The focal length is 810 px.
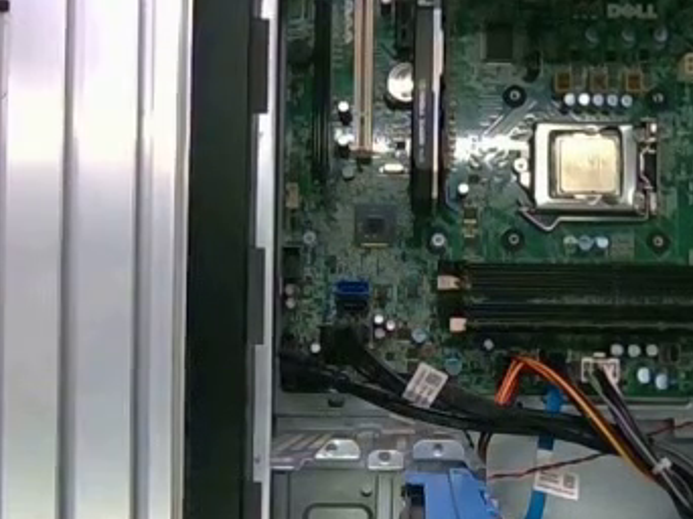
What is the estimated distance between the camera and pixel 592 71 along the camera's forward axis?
0.422 m

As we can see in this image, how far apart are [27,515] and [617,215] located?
13.83 inches

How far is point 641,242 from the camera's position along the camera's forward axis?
0.410 meters

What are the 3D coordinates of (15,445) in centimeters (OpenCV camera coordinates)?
(-17.9, 10.1, 43.9)

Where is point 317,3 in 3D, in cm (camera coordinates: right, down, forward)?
(-1.4, -13.3, 43.7)

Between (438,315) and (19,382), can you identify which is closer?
(438,315)

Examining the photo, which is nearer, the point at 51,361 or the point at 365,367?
the point at 365,367

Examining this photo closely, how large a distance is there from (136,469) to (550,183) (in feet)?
0.872

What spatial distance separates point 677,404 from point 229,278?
0.261 m

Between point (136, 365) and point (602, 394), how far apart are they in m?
0.244

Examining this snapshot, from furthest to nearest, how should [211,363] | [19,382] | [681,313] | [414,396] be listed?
[19,382]
[681,313]
[414,396]
[211,363]

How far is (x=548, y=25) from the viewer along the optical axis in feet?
1.406

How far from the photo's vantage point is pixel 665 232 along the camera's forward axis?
0.410m

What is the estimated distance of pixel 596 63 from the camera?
0.423m

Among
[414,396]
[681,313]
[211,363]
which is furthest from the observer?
[681,313]

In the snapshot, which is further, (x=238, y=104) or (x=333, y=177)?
(x=333, y=177)

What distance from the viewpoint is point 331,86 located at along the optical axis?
0.429 m

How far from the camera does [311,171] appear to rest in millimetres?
426

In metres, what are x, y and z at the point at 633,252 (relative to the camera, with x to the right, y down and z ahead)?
(0.149, -0.004, 0.409)

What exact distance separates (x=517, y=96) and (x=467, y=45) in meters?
0.038

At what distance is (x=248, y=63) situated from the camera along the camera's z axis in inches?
10.79

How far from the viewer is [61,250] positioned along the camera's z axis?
1.482ft

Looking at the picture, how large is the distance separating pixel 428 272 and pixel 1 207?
237mm
